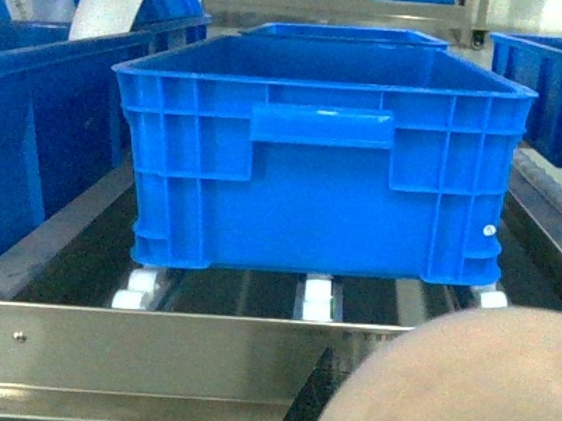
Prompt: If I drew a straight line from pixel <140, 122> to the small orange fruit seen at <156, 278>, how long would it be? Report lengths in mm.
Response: not in view

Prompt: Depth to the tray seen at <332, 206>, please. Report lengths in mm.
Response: 443

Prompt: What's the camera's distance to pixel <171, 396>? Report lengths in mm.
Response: 416

